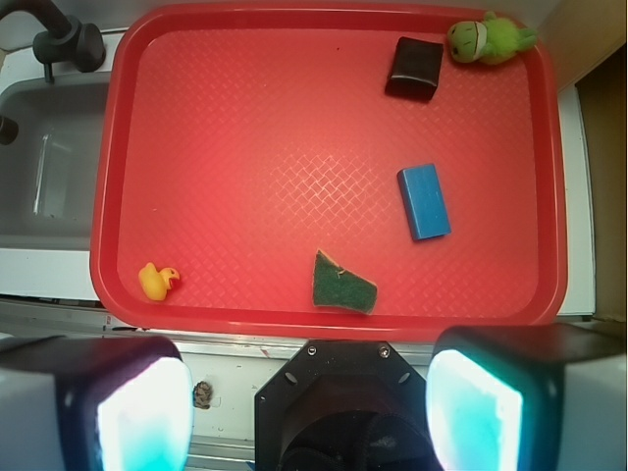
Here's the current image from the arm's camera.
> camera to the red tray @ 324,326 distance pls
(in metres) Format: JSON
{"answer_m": 0.268}
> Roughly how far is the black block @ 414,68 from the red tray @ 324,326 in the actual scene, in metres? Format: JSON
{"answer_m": 0.249}
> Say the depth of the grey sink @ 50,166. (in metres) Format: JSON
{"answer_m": 0.322}
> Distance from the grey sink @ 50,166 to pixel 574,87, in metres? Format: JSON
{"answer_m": 0.556}
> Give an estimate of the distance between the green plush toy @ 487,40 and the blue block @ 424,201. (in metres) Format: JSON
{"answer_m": 0.168}
